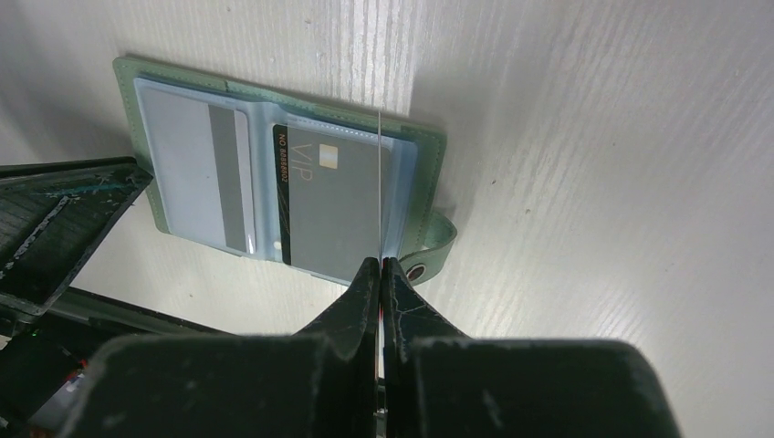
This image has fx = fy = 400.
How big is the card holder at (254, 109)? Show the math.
Actual span ≈ 17.4 cm
Edge pixels: (134, 144), (447, 219)
Apparent span = sqrt((447 - 134)^2 + (219 - 144)^2) = 322 px
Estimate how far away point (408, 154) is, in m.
0.17
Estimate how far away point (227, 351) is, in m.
0.03
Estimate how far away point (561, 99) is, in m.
0.15
